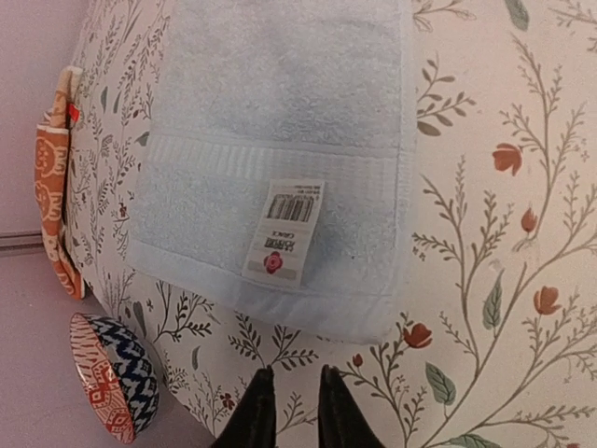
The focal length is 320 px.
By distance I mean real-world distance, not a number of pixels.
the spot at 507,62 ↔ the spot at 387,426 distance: 17 centimeters
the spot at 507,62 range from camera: 10 centimeters
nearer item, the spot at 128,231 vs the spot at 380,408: the spot at 380,408
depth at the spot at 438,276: 12 centimeters
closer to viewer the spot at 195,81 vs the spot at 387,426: the spot at 387,426
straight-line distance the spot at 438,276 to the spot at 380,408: 7 centimeters
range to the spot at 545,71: 9 centimeters
